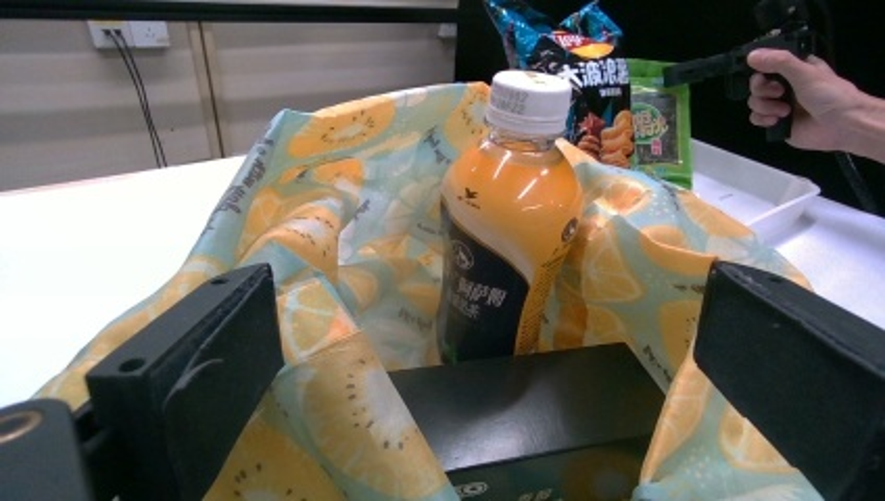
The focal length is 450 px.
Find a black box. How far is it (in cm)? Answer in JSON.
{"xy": [535, 422], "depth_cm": 17.6}
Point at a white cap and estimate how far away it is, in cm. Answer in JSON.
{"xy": [529, 101], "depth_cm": 16.1}
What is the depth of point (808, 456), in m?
0.07
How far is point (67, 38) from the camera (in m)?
1.10
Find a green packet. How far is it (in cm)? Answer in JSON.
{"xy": [658, 103], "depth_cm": 53.1}
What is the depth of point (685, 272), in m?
0.17
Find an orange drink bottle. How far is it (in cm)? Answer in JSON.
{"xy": [512, 188], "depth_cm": 17.2}
